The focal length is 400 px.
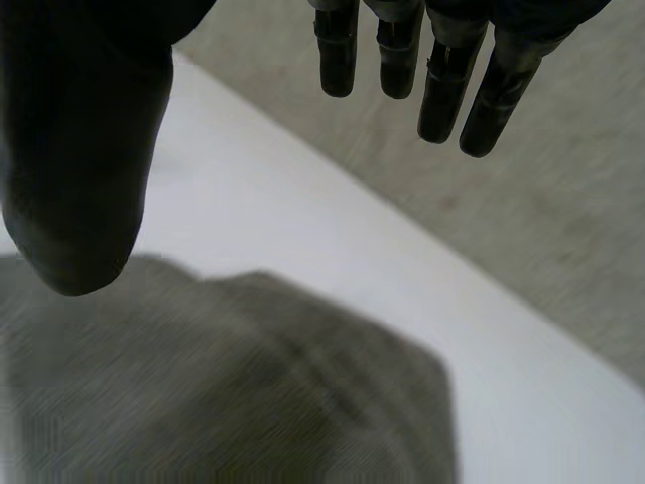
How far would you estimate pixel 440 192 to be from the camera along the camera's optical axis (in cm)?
71.0

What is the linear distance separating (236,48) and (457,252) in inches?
24.41

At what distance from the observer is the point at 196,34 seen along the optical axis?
0.892m

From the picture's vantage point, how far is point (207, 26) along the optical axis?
868 mm

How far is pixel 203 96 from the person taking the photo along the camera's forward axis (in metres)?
0.788

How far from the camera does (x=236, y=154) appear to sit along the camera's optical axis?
2.119 feet

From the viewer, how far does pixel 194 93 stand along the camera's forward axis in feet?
2.574

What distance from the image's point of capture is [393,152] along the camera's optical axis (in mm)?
733

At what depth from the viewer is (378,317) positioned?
0.474 m

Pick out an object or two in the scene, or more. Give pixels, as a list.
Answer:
- towel [223,383]

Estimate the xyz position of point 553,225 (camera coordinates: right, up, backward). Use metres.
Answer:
(0.375, 0.021, -0.630)

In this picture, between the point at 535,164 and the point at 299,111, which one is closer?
the point at 535,164

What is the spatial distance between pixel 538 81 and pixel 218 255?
0.527 meters

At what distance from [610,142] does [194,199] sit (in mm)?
583

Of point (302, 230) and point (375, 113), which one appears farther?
point (375, 113)

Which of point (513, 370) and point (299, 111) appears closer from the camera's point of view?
point (513, 370)

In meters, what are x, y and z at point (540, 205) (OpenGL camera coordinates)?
(0.355, 0.054, -0.632)

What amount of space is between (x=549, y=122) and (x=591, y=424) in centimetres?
42.2
